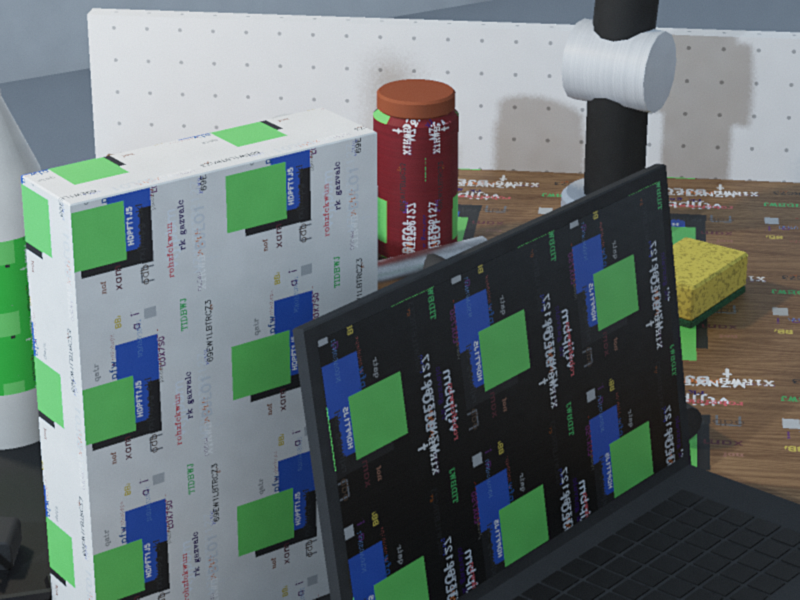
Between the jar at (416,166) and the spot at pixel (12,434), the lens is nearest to the spot at pixel (12,434).
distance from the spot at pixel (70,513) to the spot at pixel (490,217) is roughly 0.75 m
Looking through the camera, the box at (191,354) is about 1.17 m away.
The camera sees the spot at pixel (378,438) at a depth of 1.18 m.
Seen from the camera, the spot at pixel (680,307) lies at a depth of 1.64 m.
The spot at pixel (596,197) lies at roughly 1.30 m from the camera.
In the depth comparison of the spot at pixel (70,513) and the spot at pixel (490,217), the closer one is the spot at pixel (70,513).
